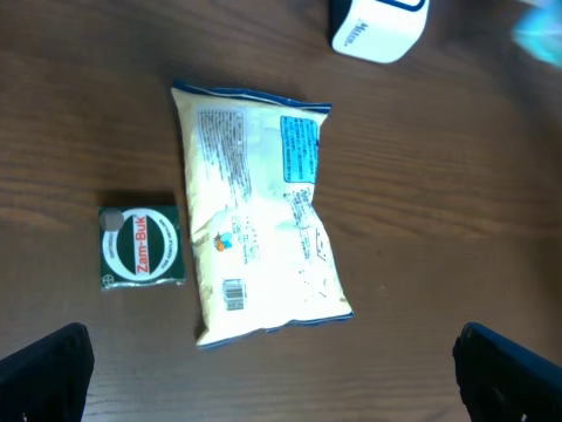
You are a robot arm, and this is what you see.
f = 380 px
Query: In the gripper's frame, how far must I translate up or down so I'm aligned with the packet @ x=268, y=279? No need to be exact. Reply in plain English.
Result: The up/down offset of the packet @ x=268, y=279 from the tool axis, in the end effector's frame, is 11cm down.
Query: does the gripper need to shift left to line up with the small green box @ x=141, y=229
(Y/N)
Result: Y
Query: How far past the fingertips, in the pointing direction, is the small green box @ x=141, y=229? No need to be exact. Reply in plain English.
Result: Along the tool axis, the small green box @ x=141, y=229 sits beyond the tool tip by 19cm.
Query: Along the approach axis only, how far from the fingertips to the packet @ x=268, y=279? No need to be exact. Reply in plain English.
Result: For the fingertips to be even with the packet @ x=268, y=279, the arm must advance 18cm.
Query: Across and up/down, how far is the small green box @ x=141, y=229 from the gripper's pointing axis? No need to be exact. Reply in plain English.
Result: In the gripper's own frame, pointing the fingers straight at the small green box @ x=141, y=229 calls for a shift of 10cm to the left and 7cm down.
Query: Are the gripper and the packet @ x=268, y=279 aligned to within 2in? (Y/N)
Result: N
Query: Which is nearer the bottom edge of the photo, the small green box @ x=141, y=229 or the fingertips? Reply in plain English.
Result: The fingertips are nearer the bottom of the photo than the small green box @ x=141, y=229.
